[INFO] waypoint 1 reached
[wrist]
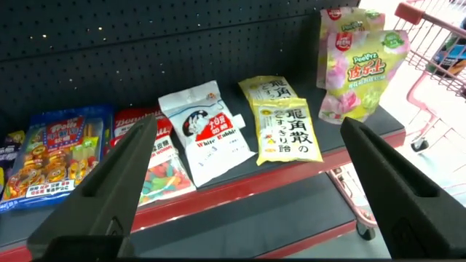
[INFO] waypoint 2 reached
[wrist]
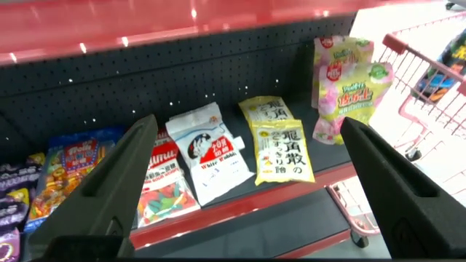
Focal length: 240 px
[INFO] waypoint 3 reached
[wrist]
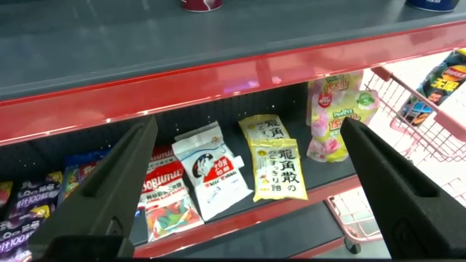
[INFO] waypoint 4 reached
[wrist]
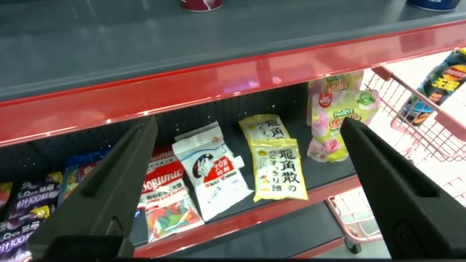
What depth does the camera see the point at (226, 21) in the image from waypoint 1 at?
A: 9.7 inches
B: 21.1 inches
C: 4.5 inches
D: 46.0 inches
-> B
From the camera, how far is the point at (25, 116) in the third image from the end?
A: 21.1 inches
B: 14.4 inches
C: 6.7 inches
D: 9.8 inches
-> A
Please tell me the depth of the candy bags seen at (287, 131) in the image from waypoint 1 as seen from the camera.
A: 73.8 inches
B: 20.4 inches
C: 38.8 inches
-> B
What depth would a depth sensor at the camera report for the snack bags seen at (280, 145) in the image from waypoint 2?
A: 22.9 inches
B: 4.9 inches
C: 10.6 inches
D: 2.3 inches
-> A
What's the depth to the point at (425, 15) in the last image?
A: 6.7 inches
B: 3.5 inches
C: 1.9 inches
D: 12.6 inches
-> D
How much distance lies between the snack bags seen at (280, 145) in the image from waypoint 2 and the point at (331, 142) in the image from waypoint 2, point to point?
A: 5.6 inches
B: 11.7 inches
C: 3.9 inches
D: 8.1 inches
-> A
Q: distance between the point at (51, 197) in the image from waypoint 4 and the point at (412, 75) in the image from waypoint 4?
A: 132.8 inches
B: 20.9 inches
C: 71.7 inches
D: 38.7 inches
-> D
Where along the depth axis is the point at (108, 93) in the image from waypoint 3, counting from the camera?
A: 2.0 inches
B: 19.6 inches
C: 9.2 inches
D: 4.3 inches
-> C
